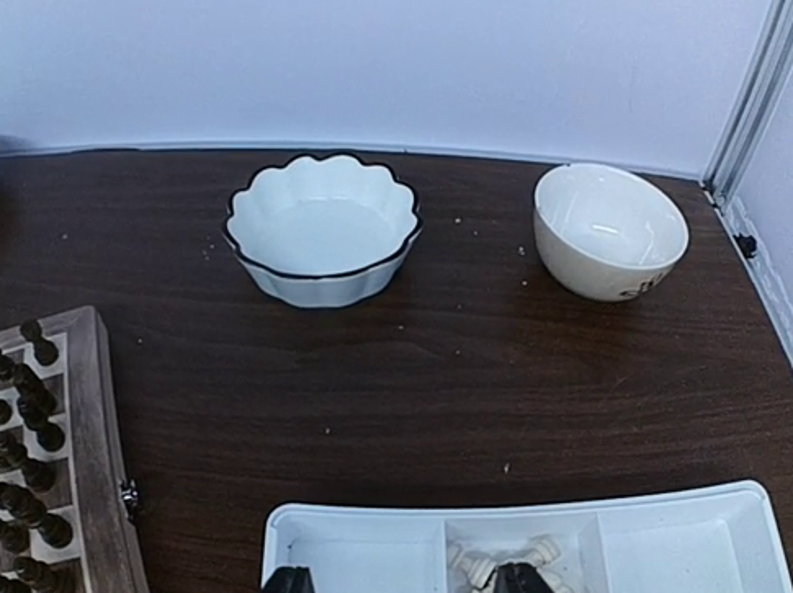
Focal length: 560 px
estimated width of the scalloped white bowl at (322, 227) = 13 cm
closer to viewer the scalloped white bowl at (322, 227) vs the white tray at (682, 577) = the white tray
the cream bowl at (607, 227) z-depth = 42 cm
